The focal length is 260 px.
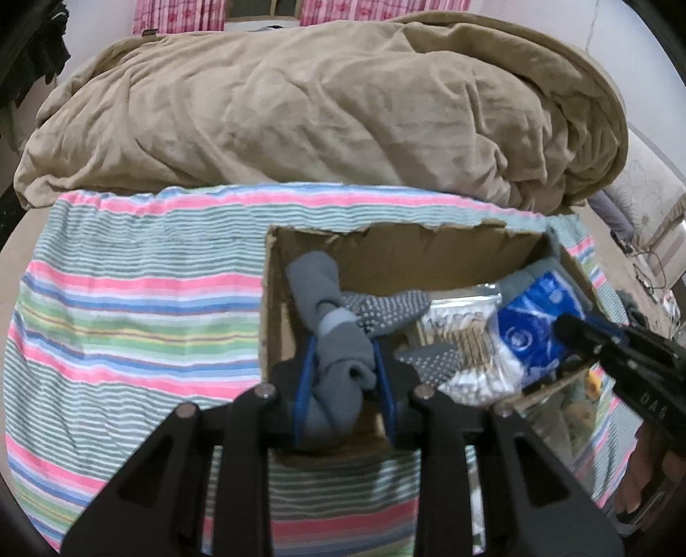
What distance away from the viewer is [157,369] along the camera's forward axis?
15.1cm

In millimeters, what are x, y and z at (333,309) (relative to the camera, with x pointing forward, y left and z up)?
(119, 4, -14)

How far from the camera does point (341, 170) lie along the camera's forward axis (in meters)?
0.270

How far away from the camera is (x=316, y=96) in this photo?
0.779ft

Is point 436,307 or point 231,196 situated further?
point 231,196

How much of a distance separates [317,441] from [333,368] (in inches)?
1.17

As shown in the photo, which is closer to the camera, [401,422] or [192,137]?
[401,422]

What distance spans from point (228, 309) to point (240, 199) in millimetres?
103

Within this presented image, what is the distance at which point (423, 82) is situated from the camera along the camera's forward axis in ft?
0.744

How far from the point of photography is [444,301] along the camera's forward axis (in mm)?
163

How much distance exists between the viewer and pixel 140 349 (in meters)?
0.153

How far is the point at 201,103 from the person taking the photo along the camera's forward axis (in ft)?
0.745

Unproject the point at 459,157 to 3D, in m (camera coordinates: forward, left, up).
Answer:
(0.259, -0.137, 0.139)

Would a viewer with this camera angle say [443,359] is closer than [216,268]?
Yes

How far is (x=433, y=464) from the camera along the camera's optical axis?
0.161ft

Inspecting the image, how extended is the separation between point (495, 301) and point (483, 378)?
64 millimetres

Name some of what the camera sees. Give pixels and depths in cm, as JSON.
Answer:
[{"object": "box", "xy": [386, 265], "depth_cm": 18.1}, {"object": "heaped blanket", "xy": [321, 107], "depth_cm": 23.9}, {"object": "swab pack", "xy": [461, 338], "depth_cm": 14.7}, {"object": "striped cloth", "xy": [128, 308], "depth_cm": 15.7}]

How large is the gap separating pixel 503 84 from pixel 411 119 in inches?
7.33
